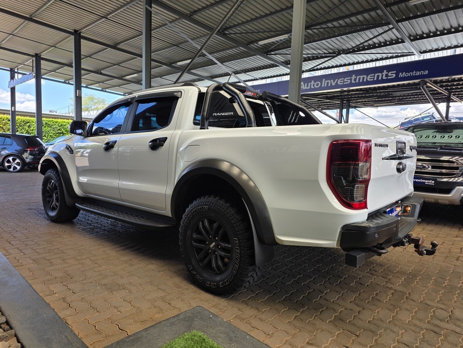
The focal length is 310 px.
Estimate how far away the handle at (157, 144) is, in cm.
287.4
